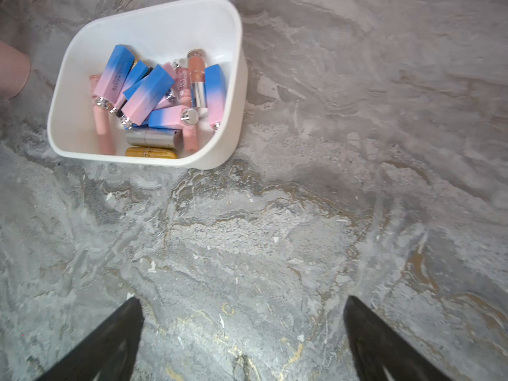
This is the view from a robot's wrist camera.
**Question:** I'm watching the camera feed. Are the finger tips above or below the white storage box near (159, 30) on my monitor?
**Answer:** below

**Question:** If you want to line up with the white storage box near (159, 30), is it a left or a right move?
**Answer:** left

